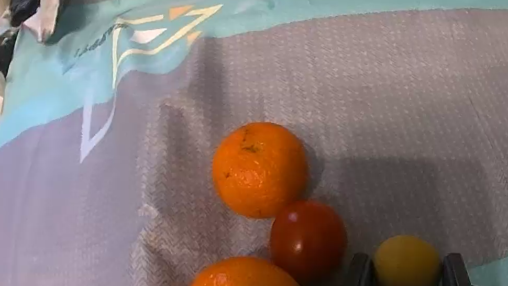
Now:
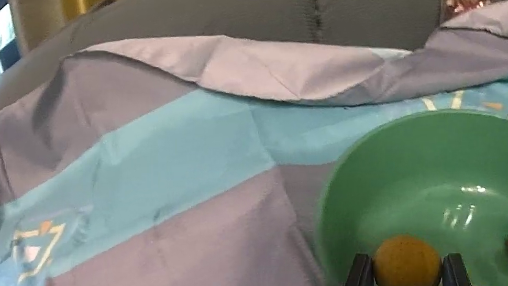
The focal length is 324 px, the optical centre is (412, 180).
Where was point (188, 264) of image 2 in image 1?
[492, 61]
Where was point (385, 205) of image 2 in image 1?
out of view
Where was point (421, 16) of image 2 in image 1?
out of view
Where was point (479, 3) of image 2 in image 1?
out of view
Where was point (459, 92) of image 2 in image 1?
out of view
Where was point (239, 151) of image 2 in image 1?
out of view
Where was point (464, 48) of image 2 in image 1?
out of view
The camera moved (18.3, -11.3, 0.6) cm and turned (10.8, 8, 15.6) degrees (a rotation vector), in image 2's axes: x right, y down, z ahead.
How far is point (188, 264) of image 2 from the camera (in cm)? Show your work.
In image 1: (492, 61)
Lens distortion: too large to triangulate
Depth ≈ 20.4 cm
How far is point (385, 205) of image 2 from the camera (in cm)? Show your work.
In image 1: out of view, so can't triangulate
Depth ≈ 25.6 cm
